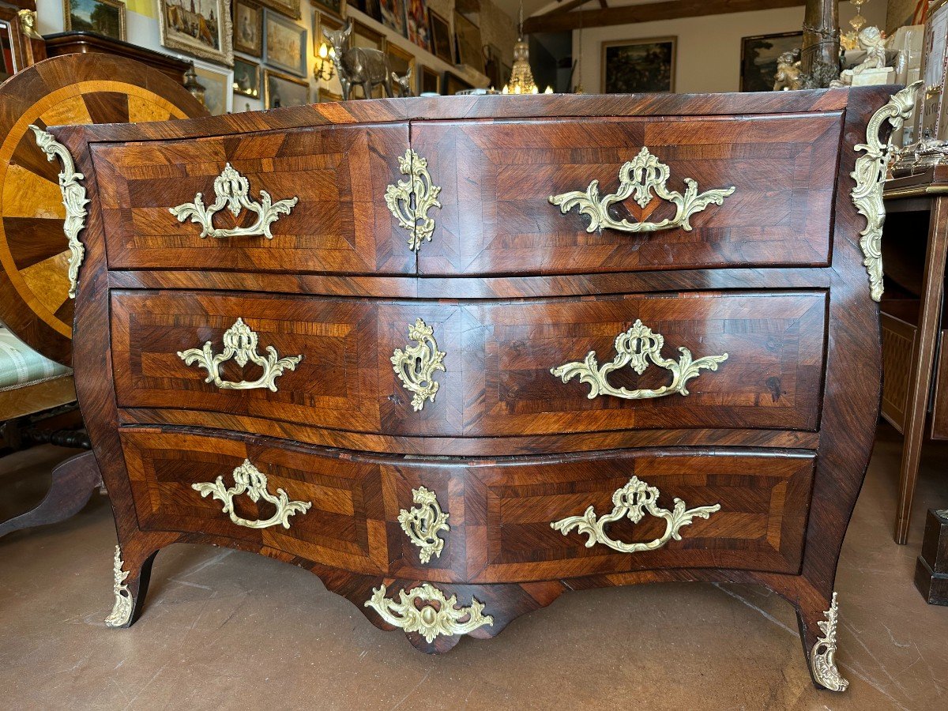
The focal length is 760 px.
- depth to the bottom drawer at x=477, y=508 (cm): 120.8
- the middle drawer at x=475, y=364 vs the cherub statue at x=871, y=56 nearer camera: middle drawer
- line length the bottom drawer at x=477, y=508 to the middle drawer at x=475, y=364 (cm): 23.3
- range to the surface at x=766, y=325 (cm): 116.7
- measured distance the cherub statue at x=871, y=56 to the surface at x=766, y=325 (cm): 94.3
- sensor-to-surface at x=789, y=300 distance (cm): 116.2
